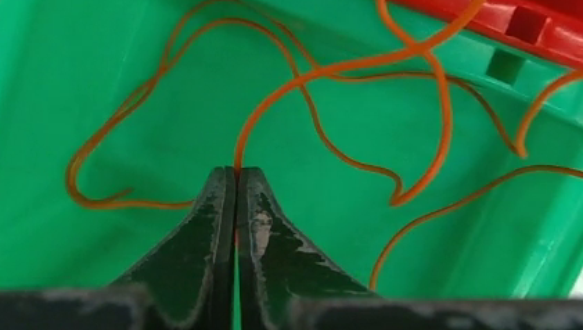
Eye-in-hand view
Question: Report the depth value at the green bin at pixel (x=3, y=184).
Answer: 17.0 cm

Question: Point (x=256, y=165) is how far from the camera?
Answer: 22.6 cm

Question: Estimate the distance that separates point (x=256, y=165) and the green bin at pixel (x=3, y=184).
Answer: 9.1 cm

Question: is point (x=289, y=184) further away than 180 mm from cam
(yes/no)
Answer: yes

